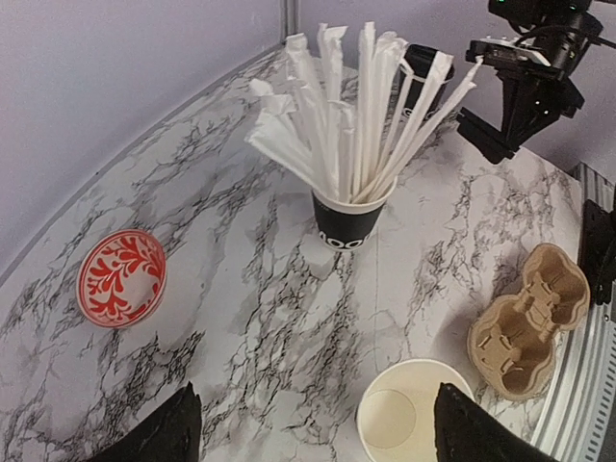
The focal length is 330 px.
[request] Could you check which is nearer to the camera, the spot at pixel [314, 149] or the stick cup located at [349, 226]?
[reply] The spot at pixel [314, 149].
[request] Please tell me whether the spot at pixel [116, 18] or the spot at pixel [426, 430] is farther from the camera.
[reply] The spot at pixel [116, 18].
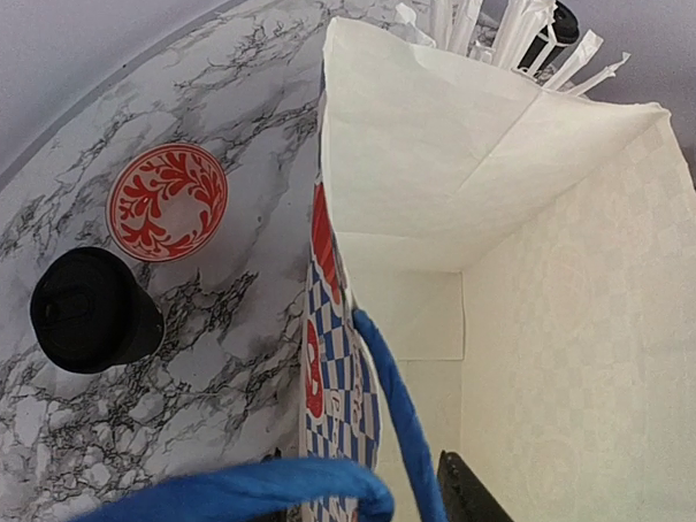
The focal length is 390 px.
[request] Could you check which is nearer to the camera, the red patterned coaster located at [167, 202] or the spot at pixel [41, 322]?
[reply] The spot at pixel [41, 322].
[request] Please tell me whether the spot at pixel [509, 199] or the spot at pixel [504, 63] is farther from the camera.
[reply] The spot at pixel [504, 63].
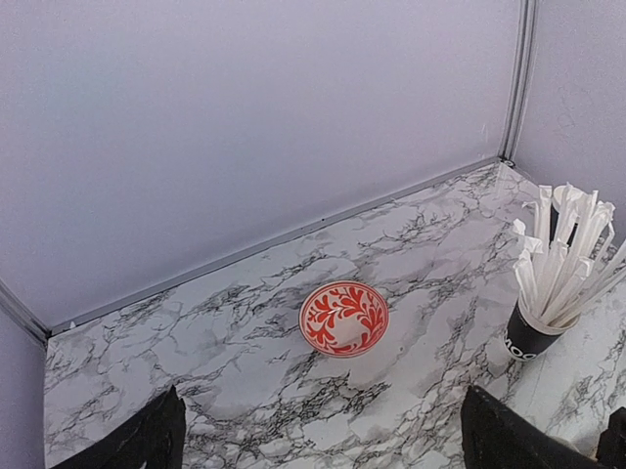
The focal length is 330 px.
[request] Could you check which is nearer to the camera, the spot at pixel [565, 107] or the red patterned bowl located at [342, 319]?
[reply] The red patterned bowl located at [342, 319].
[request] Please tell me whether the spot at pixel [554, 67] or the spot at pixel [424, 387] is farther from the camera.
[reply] The spot at pixel [554, 67].
